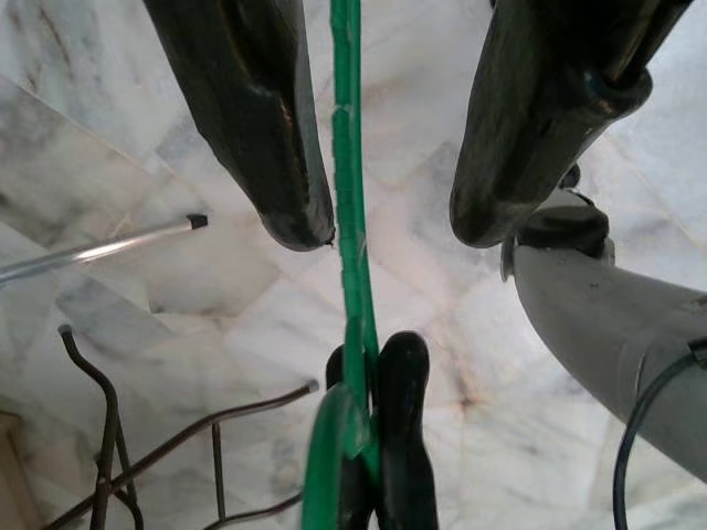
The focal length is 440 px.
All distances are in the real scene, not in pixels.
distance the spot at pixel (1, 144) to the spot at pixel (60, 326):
42 cm
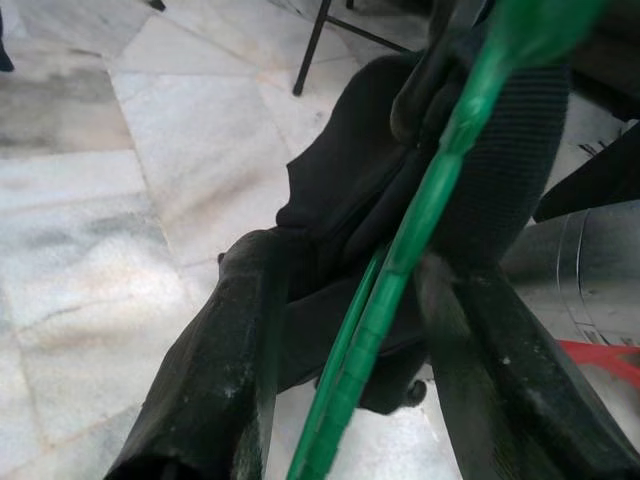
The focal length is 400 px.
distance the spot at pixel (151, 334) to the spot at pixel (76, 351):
12 cm
